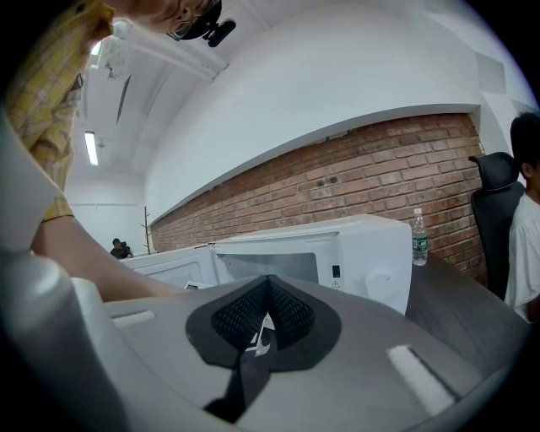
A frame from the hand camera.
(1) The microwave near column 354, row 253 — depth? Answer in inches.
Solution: 6.0 inches
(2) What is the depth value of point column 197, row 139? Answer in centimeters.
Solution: 104.6 centimeters
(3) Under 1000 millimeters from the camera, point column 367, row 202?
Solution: yes
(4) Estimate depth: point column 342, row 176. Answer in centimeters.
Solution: 58.8 centimeters
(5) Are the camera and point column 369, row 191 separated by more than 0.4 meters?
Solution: yes
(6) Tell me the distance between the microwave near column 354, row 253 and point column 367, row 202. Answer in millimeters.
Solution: 531 millimeters
